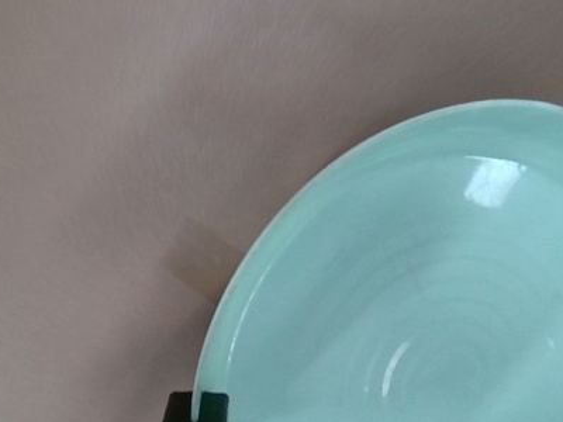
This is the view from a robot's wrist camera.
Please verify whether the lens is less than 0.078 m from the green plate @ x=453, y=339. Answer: No
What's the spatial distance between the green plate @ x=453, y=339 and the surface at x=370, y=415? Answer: Approximately 0.040 m.
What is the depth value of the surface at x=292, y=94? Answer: That's 0.185 m.
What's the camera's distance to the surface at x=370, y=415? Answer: Roughly 0.195 m from the viewpoint.
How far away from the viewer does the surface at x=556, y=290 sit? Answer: About 0.194 m from the camera.
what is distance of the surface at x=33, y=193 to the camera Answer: About 0.191 m.
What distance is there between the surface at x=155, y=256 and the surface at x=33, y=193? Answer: Approximately 0.050 m.
